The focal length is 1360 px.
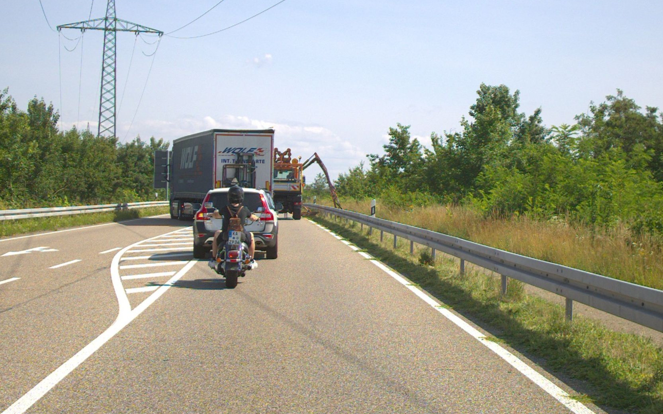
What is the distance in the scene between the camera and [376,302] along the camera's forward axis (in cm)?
1852

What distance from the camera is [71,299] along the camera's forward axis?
18161 millimetres

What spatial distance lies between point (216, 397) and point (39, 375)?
6.13 ft

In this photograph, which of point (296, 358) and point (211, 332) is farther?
point (211, 332)

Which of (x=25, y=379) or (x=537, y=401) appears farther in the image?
(x=25, y=379)

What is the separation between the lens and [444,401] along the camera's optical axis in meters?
9.91

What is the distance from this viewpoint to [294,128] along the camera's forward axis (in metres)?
56.8

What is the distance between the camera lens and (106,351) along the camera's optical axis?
12.6m

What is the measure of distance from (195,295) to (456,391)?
31.5ft

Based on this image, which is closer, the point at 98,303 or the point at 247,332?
the point at 247,332

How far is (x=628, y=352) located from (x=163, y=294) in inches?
322

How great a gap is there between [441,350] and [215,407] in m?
3.91

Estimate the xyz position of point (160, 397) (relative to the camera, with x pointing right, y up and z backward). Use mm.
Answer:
(-1225, -1354, -9771)

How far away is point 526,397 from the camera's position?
10.0 meters

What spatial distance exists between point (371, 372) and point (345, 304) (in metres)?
6.69

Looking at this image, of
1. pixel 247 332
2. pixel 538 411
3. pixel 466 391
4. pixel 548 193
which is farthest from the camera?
pixel 548 193

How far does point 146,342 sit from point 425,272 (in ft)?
37.9

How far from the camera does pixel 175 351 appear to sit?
41.5ft

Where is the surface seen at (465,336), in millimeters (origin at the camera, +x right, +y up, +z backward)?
(1389, -1338, -14173)

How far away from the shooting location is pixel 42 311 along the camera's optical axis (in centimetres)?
1656

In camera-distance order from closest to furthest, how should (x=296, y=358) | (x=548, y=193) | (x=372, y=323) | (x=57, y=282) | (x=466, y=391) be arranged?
(x=466, y=391) < (x=296, y=358) < (x=372, y=323) < (x=57, y=282) < (x=548, y=193)

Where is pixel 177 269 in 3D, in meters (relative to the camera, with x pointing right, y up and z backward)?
(-2.83, -1.14, -25.12)

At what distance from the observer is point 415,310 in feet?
56.4
